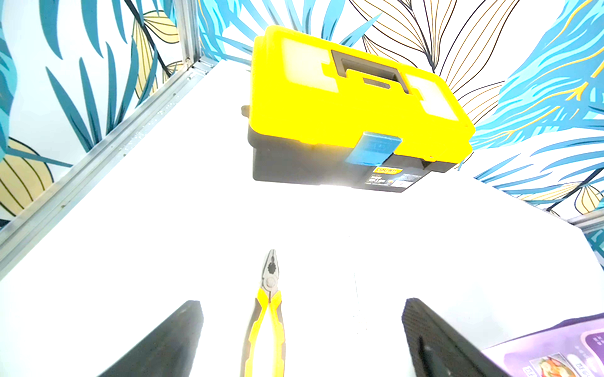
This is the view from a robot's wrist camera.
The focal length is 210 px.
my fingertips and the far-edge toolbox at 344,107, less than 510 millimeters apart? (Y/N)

Y

